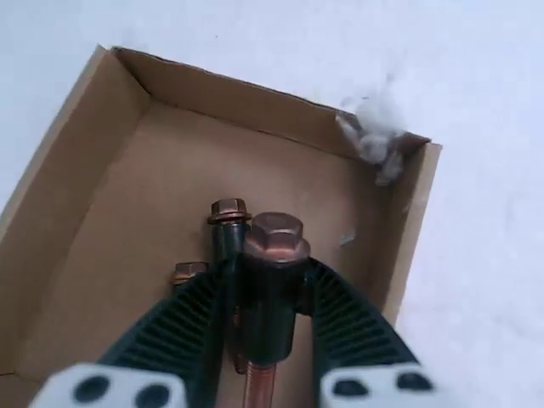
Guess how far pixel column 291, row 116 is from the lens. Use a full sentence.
Looking through the camera, pixel column 291, row 116 is about 17.5 cm away.
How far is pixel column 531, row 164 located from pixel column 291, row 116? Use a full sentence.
The straight-line distance between pixel column 531, row 164 and pixel column 291, row 116 is 12.5 cm.
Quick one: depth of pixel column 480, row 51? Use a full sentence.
The distance between the camera and pixel column 480, row 51 comes out to 21.0 cm.
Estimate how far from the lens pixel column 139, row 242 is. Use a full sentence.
The range from the camera to pixel column 139, row 242 is 18.7 cm.
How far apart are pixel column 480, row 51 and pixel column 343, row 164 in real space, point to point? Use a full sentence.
Between pixel column 480, row 51 and pixel column 343, row 164, the distance is 10.2 cm.
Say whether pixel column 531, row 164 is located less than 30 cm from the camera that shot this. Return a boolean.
True
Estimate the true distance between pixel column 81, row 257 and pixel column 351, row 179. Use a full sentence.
As the crow flies, pixel column 81, row 257 to pixel column 351, row 179 is 13.8 cm.
